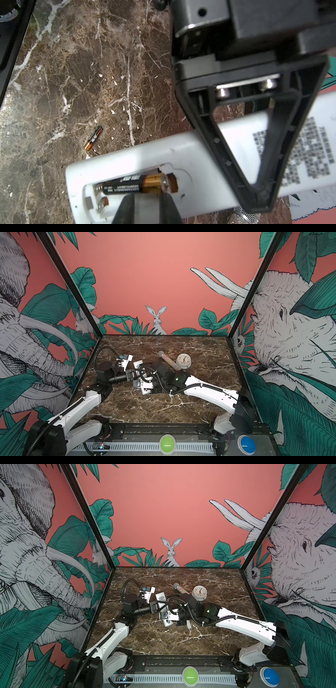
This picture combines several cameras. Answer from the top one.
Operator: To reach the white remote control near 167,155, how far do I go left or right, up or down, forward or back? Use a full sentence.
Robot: For the tool tip to get to the white remote control near 167,155, move it 1.4 centimeters right, 1.7 centimeters up and 1.8 centimeters forward.
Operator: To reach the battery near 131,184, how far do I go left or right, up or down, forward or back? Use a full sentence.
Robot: For the tool tip to get to the battery near 131,184, move it 0.8 centimeters left, 0.3 centimeters up and 1.0 centimeters forward.
